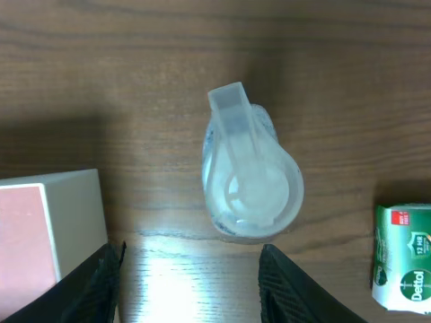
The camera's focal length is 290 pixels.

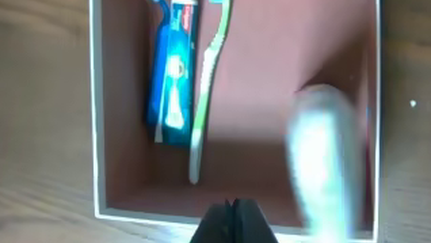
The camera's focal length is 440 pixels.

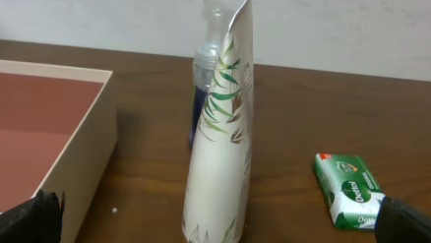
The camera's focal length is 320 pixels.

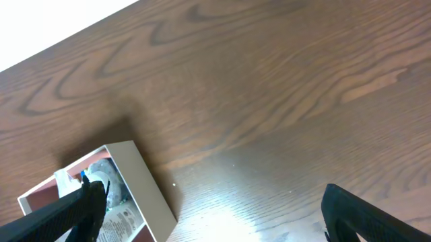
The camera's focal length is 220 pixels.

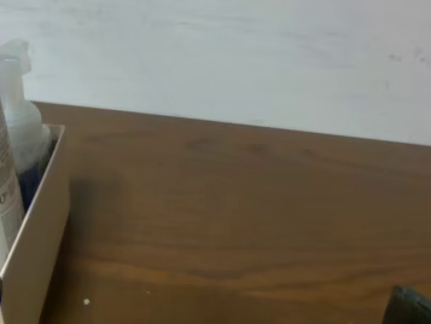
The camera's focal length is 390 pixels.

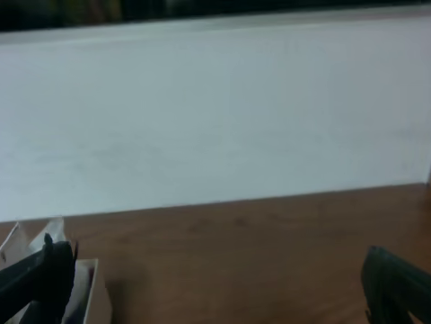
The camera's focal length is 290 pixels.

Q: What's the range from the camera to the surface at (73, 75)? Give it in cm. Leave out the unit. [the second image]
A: 41.9
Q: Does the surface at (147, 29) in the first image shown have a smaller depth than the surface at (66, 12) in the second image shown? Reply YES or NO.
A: YES.
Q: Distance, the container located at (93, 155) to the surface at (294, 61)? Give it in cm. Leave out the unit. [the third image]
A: 44.2
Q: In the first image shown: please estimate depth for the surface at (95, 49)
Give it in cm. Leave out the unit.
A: 26.2
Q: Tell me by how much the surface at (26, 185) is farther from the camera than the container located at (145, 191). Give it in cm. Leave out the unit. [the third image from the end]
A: 9.1
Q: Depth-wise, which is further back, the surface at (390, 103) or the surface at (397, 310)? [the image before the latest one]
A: surface at (390, 103)
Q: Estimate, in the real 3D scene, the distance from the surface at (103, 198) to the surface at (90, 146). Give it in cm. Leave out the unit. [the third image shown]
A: 6.5
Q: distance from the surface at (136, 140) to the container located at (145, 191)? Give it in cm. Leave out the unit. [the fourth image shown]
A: 10.9
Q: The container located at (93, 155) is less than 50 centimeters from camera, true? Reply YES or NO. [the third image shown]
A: YES.
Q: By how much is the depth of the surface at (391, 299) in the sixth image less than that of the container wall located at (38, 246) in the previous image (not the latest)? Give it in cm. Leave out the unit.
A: 17.8
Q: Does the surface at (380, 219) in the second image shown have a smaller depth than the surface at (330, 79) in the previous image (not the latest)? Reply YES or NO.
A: YES.
